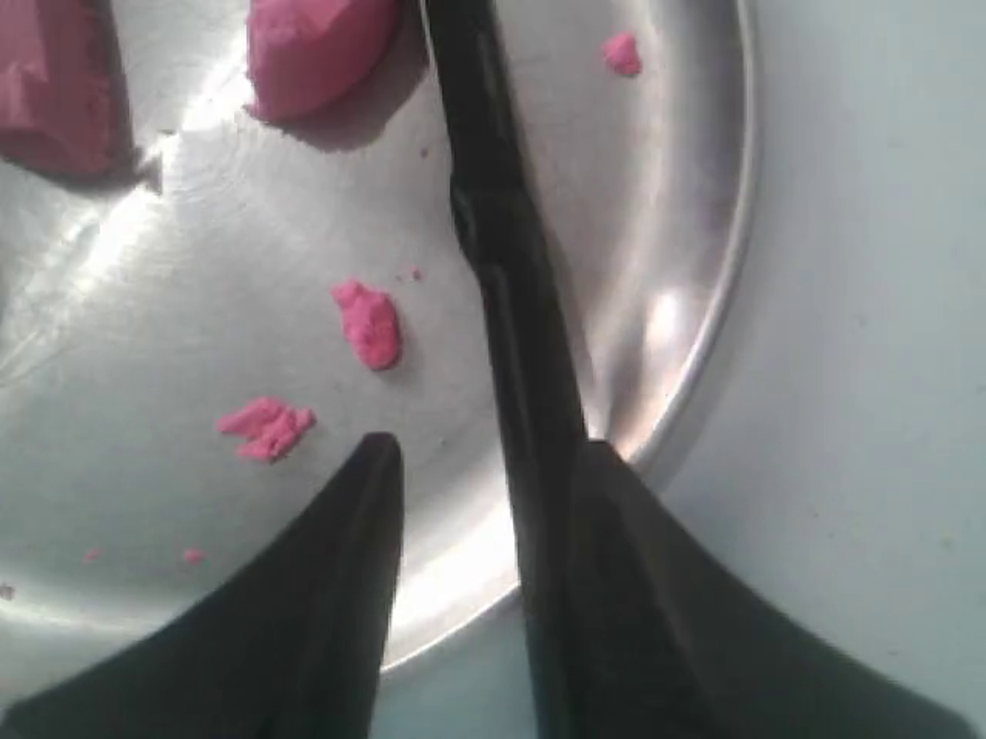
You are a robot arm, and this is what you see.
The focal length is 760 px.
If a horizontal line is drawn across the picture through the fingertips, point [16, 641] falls below it.
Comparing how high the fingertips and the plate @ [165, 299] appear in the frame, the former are lower.
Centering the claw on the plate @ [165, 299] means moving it 8 cm left and 2 cm up.
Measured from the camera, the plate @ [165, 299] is 18 cm away.
